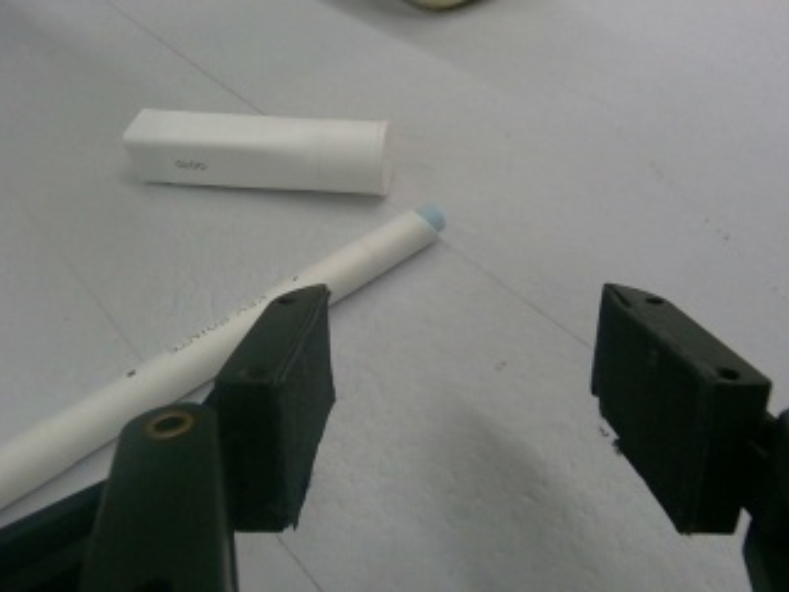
The thin white tube at (65, 437) is at a depth of 12.6 cm.
Lengthwise, the white eraser at (193, 149) comes in at around 8.7 cm.
The white eraser at (193, 149) measures 2.3 cm across.
The distance between the camera and the white eraser at (193, 149) comes out to 17.5 cm.
